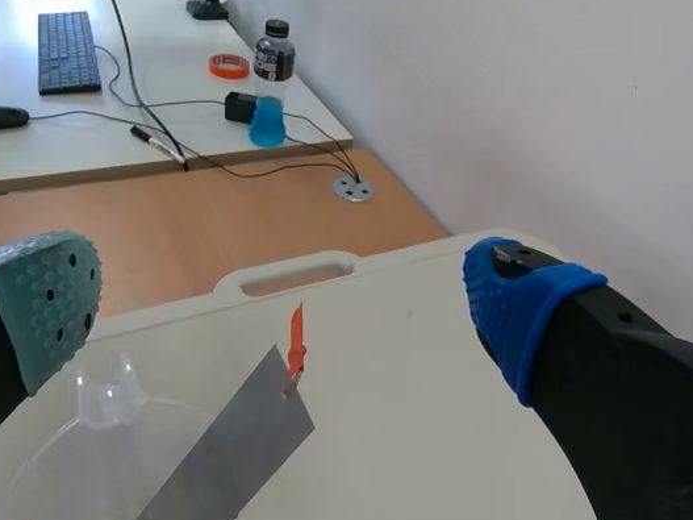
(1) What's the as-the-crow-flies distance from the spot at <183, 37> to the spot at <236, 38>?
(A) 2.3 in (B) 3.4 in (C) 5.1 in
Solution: (C) 5.1 in
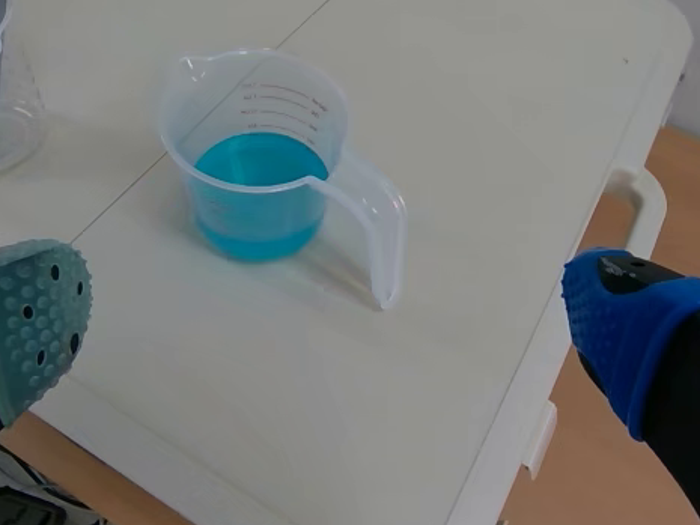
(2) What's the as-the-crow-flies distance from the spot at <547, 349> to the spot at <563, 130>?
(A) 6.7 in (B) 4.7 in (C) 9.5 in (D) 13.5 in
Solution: (A) 6.7 in
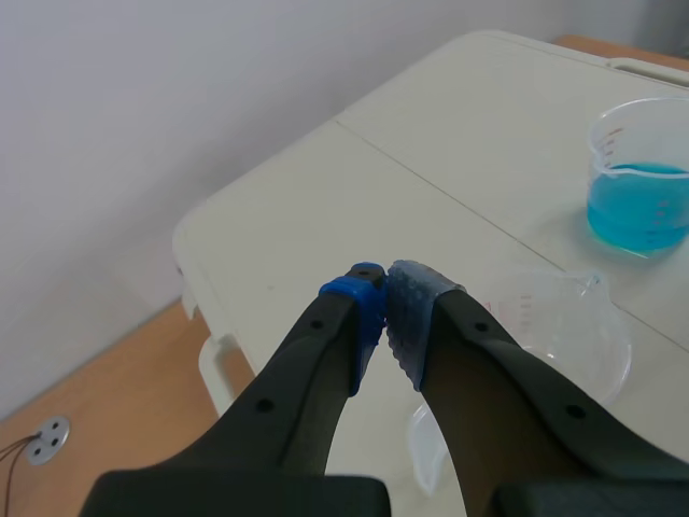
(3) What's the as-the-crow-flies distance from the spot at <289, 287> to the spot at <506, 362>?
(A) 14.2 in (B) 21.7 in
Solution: (A) 14.2 in
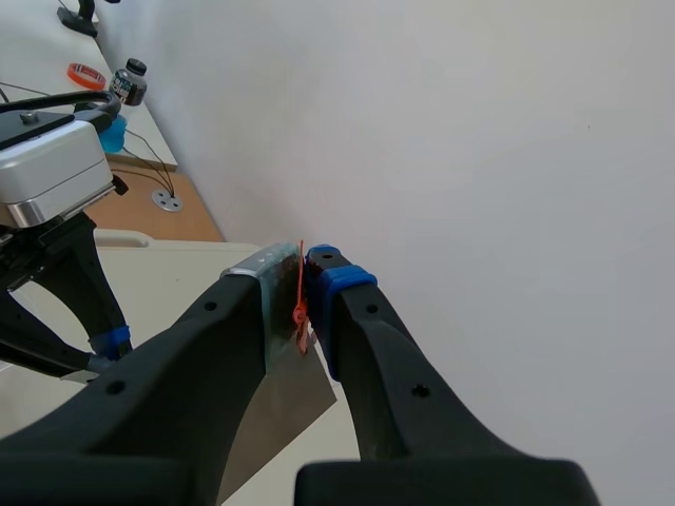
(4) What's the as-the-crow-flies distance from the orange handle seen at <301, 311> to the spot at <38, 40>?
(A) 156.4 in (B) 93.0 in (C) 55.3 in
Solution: (C) 55.3 in
